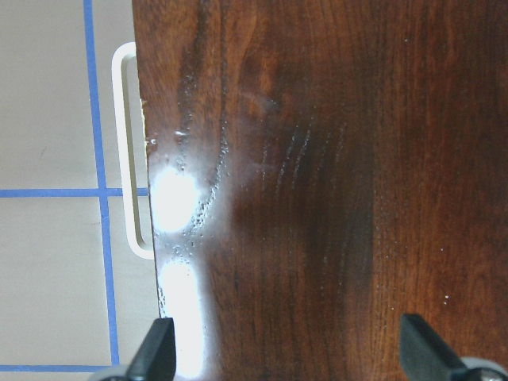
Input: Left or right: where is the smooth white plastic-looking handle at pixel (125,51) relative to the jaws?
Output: Left
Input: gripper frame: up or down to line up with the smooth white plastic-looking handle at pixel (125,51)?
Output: Up
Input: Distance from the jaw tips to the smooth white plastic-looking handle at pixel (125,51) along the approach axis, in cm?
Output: 13.0 centimetres
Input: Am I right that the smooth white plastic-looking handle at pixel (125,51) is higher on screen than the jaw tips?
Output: Yes
